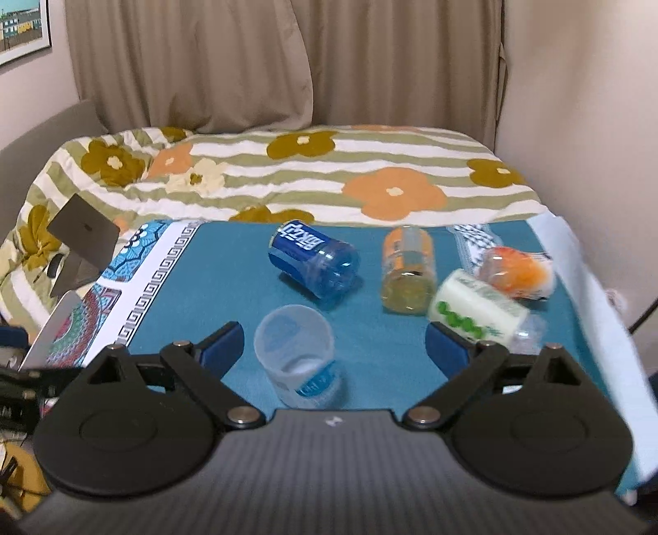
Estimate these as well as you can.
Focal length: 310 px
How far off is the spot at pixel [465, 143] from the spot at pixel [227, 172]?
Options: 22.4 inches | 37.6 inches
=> 37.6 inches
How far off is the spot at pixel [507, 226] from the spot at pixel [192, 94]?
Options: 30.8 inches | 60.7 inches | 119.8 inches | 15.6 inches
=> 60.7 inches
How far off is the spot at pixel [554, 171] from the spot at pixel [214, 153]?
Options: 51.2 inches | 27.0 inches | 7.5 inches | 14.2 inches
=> 51.2 inches
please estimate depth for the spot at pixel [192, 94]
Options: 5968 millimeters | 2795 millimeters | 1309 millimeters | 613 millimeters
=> 1309 millimeters
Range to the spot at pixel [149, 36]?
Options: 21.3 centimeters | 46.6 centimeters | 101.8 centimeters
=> 101.8 centimeters
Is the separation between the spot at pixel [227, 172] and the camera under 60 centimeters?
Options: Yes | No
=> No
